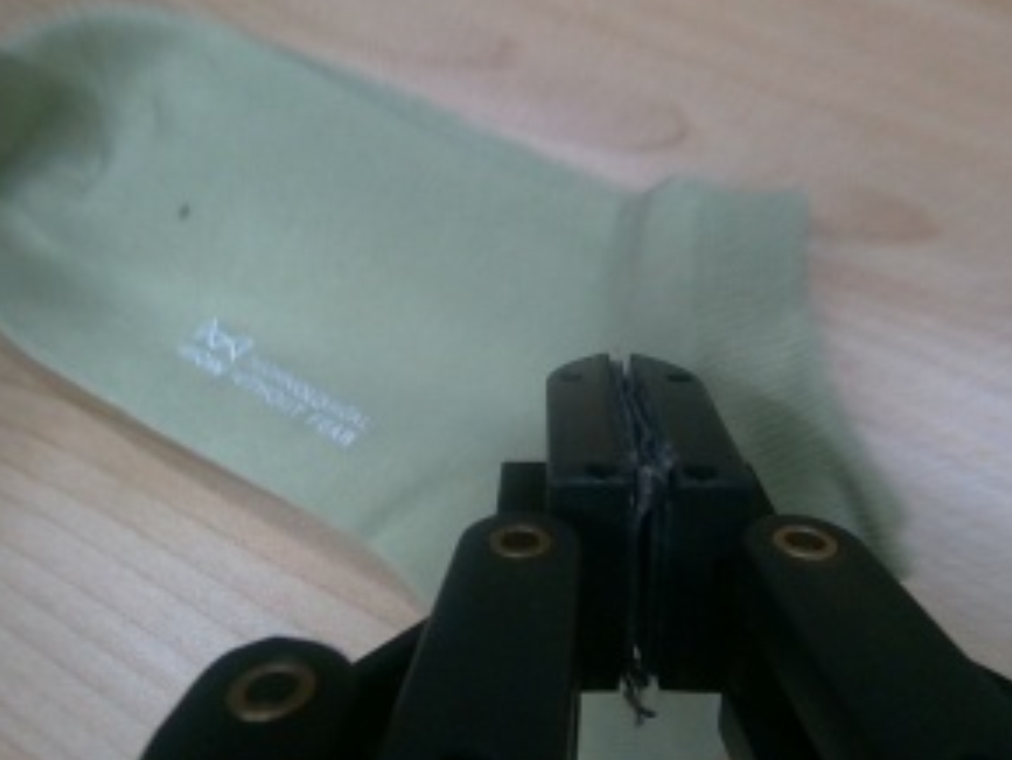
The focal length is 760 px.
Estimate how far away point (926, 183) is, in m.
0.15
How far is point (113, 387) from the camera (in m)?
0.15
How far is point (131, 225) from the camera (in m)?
0.15
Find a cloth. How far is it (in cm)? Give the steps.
Pixel: (302, 267)
Endpoints: (348, 532), (466, 128)
Apparent span = √((466 − 348)² + (532 − 128)²) = 421 px
Actual span ≈ 8.5 cm
Depth = focal length × actual span ÷ apparent span = 760 × 8.5 ÷ 421 = 15.3 cm
